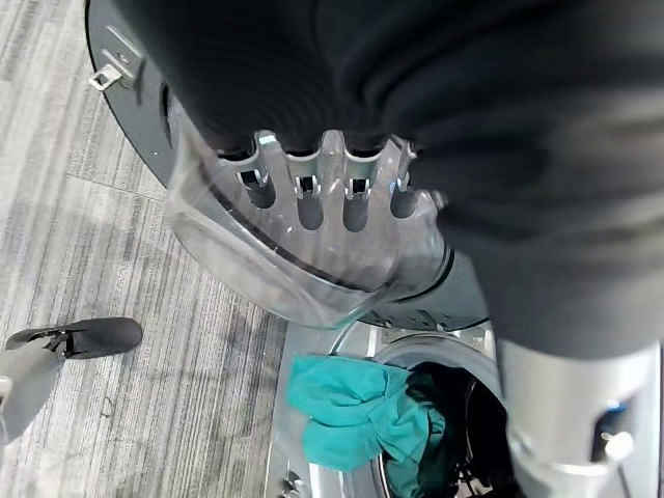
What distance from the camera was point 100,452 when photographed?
1.829ft

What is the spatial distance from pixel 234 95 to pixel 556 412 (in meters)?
0.109

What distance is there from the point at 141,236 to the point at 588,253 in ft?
2.225

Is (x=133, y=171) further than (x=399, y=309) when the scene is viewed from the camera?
Yes

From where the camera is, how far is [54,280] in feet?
1.733

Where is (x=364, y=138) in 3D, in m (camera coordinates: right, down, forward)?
(0.008, -0.041, 0.103)

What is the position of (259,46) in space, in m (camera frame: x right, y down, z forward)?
(-0.015, -0.043, 0.062)

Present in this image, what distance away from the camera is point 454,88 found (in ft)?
0.179

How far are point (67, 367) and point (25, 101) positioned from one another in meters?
0.433

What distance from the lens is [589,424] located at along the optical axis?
0.081 m

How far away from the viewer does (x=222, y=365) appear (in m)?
0.680

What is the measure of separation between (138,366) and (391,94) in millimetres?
681

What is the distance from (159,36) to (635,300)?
10.5cm

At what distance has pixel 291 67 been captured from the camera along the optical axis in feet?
0.219

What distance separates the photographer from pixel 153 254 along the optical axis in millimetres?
609

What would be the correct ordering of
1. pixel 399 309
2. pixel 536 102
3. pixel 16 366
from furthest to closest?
pixel 16 366
pixel 399 309
pixel 536 102

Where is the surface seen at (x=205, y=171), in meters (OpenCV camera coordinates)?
(-0.098, -0.071, 0.240)

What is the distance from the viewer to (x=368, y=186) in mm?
144

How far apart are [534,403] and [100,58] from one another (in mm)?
351

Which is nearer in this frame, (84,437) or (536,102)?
(536,102)

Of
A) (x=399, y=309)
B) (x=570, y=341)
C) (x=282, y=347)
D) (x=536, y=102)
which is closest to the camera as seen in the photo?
(x=536, y=102)

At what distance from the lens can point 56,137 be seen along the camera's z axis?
1.747ft

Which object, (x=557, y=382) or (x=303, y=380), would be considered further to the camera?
(x=303, y=380)
